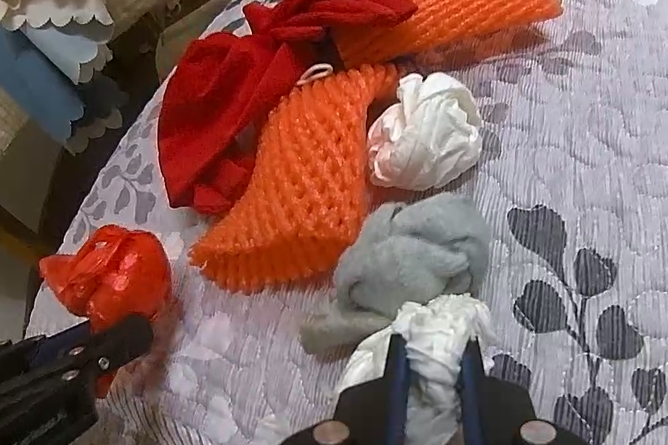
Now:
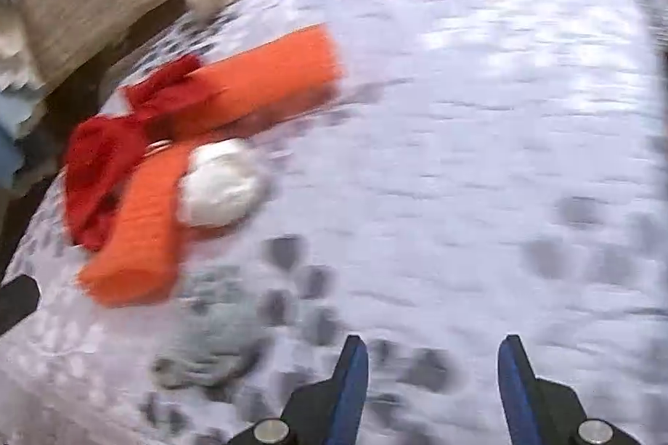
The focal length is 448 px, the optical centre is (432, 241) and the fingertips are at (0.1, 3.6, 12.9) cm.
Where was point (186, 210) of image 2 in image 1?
[395, 161]
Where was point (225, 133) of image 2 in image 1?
[401, 68]
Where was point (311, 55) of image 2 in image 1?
out of view
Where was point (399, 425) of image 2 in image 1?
out of view
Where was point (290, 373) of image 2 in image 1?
[579, 396]
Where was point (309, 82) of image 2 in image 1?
[519, 16]
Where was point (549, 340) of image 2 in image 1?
out of view
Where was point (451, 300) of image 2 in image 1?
out of view
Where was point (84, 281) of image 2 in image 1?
[202, 256]
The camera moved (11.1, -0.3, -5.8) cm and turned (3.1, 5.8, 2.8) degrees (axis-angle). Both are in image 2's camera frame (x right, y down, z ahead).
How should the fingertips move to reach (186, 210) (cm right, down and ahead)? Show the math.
Same point in image 1: (395, 161)
Lens distortion: too large to triangulate
Depth: about 24.1 cm
Right of the camera: about -14.9 cm
Down from the camera: about -1.9 cm
From the fingertips = (right, down, depth) - fingertips = (-14.9, -1.9, 24.1) - (0.1, 3.6, 12.9) = (-15.0, -5.5, 11.2) cm
Between the fingers? no
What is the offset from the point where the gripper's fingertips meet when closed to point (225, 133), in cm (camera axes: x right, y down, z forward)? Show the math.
Same point in image 1: (401, 68)
Lens distortion: too large to triangulate
Depth: about 30.2 cm
Right of the camera: about -15.5 cm
Down from the camera: about -8.1 cm
From the fingertips = (right, down, depth) - fingertips = (-15.5, -8.1, 30.2) - (0.1, 3.6, 12.9) = (-15.6, -11.7, 17.3) cm
Between the fingers? no
